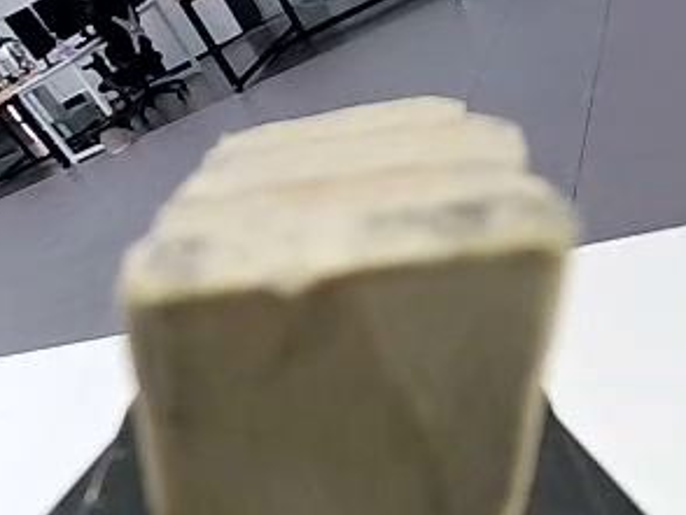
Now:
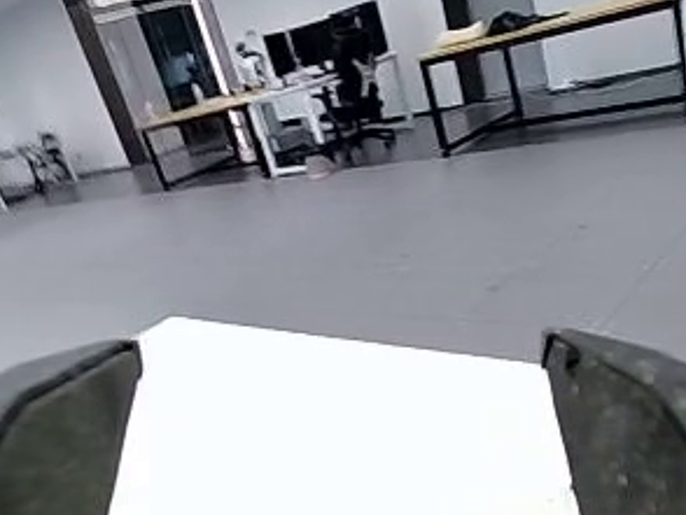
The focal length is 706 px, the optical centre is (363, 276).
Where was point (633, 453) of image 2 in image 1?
on the gripper
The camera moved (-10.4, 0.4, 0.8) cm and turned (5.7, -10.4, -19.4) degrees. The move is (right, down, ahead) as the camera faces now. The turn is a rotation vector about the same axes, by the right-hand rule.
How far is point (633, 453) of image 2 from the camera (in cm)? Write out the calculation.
In image 1: it moves with the camera, so can't triangulate
Estimated depth ≈ 7.5 cm
